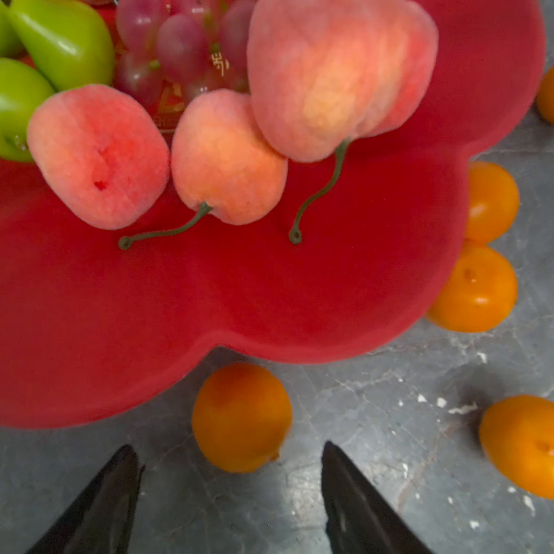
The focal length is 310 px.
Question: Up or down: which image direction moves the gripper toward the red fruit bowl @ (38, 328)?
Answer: up

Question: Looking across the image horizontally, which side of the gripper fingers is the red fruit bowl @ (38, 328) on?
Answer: left

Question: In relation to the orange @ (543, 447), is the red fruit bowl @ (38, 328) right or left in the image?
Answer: left

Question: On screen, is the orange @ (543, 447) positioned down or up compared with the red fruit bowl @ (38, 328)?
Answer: down

